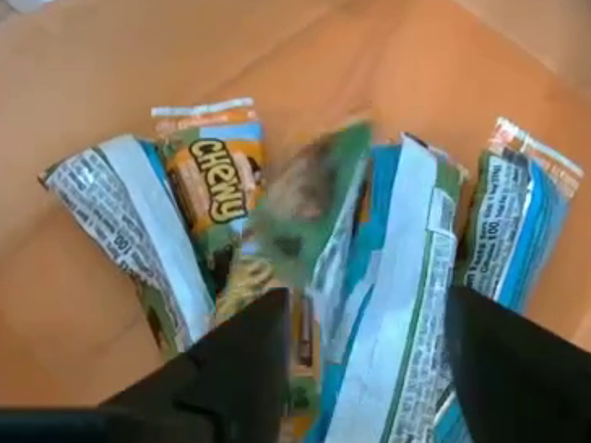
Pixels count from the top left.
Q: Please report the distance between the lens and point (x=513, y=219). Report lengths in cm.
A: 17.6 cm
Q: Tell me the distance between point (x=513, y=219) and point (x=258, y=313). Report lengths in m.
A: 0.120 m
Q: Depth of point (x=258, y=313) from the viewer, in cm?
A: 9.0 cm
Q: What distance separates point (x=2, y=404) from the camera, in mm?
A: 162 mm
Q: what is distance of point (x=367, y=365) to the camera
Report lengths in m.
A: 0.139 m
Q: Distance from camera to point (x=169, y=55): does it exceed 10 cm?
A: Yes
